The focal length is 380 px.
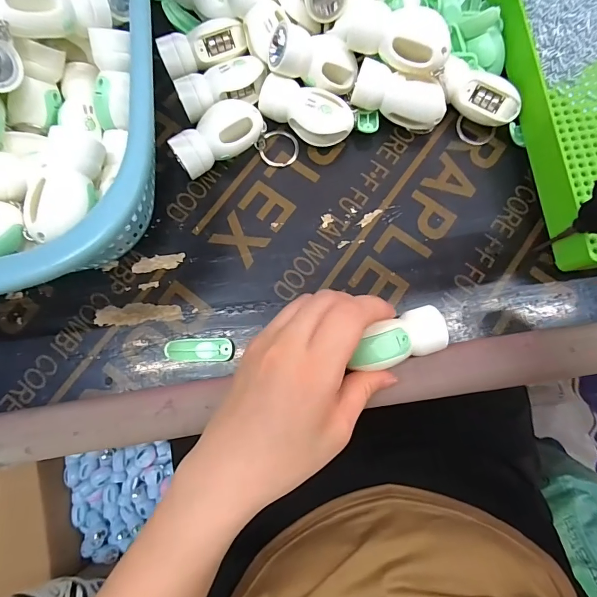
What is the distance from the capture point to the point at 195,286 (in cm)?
26.4

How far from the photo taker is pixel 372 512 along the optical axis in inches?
11.70

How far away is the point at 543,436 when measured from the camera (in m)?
0.716

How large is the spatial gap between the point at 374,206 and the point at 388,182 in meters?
0.021

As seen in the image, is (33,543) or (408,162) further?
(33,543)

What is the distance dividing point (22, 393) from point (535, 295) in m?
0.354

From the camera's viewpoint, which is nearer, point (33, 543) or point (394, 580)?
point (394, 580)

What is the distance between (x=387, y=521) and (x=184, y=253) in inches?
9.90

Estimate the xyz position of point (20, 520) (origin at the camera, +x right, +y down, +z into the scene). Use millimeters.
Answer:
(-527, 421, 716)

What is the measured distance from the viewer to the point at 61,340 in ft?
0.844

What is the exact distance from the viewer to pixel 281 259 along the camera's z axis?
269mm

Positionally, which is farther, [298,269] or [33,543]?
[33,543]

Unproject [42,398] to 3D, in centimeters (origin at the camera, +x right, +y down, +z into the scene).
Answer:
(-17.0, 6.6, 24.9)

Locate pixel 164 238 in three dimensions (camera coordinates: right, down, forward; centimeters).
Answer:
(-9.7, -4.3, 27.2)

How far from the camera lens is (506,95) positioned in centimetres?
25.8

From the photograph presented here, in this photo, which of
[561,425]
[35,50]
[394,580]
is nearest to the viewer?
[35,50]

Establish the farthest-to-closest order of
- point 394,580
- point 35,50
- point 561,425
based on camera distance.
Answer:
point 561,425, point 394,580, point 35,50

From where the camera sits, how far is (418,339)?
0.764ft

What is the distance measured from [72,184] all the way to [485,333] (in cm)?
27.6

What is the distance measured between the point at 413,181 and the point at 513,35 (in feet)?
0.401

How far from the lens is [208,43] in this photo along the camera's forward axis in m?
0.273

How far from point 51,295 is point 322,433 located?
0.211 meters

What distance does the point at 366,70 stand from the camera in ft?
0.842
